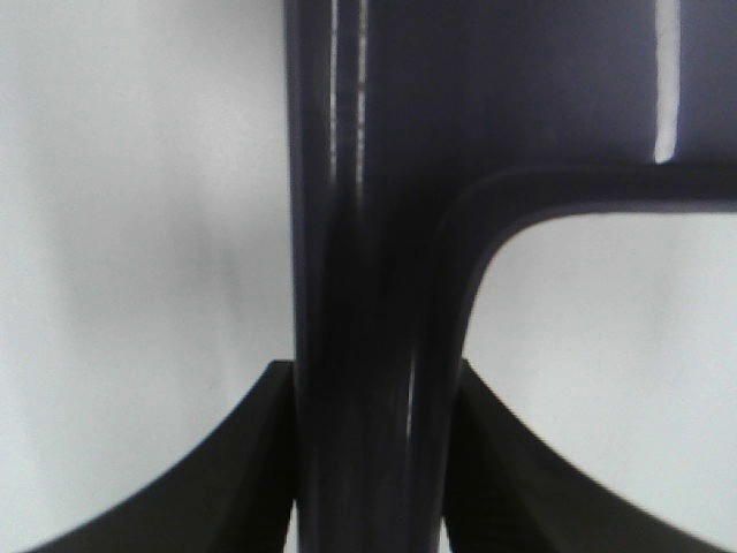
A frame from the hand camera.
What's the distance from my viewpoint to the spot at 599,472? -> Around 7.3 inches
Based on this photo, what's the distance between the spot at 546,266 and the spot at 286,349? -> Around 3.0 inches
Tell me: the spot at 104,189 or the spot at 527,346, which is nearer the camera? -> The spot at 104,189
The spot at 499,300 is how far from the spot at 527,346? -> Around 0.7 inches
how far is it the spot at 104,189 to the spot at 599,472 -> Around 6.7 inches
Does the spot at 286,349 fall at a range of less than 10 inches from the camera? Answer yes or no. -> Yes
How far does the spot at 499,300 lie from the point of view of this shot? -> Around 6.4 inches
